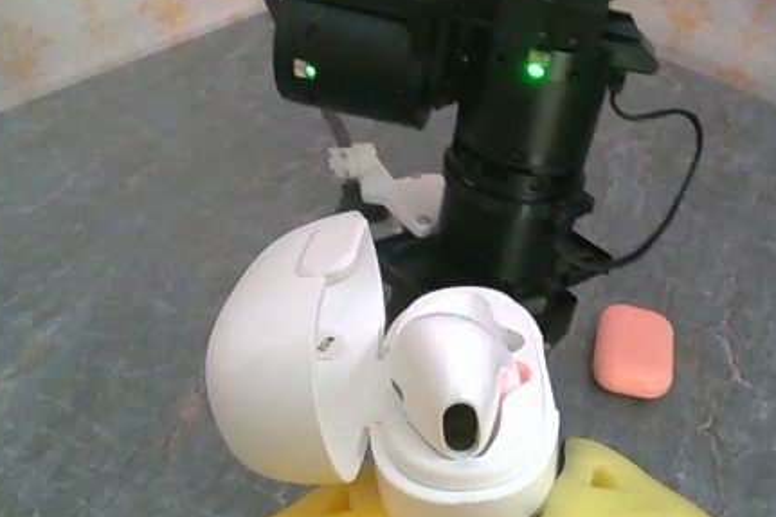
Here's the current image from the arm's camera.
Question: To tow the seated white earbud at [447, 364] farther from the case lid, which way should the robot drag it, right or left?
Answer: Right

Question: If this image were shown on a transparent display and viewed from its back, is the seated white earbud at [447, 364] to the left or right of the case lid?
Answer: Left

